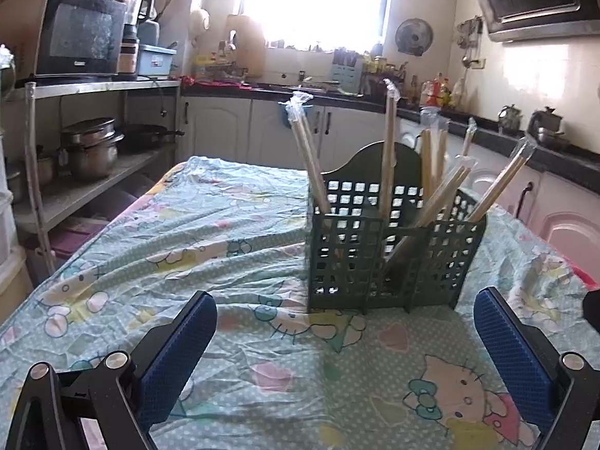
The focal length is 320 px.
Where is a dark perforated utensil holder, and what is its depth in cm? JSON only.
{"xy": [351, 240], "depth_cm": 28.1}
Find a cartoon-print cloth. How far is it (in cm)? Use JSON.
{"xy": [382, 423], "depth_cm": 18.8}
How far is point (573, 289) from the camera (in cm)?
38.0
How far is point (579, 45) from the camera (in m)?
0.966
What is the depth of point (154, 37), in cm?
134.7
